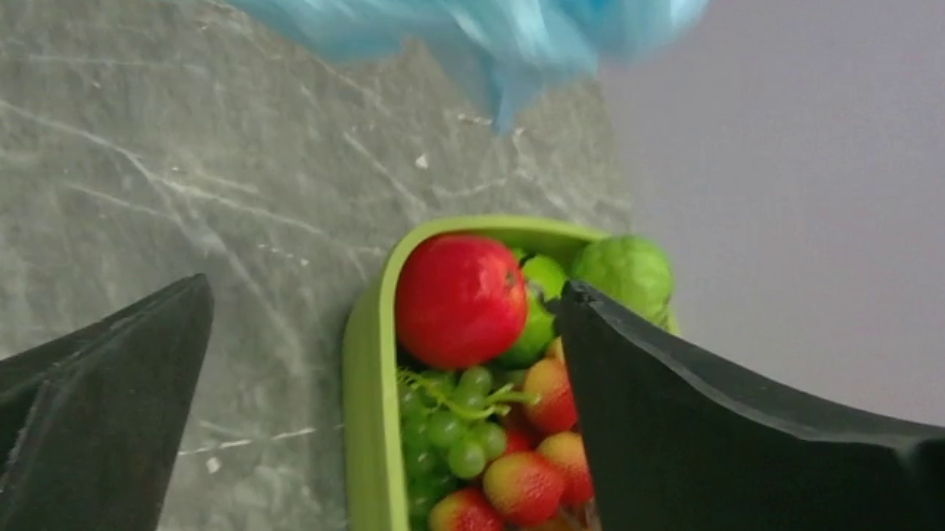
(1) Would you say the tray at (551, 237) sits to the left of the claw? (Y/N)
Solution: N
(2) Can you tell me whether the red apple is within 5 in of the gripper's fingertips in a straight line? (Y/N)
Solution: N
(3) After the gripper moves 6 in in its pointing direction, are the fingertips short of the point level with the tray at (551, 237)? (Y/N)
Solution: Y
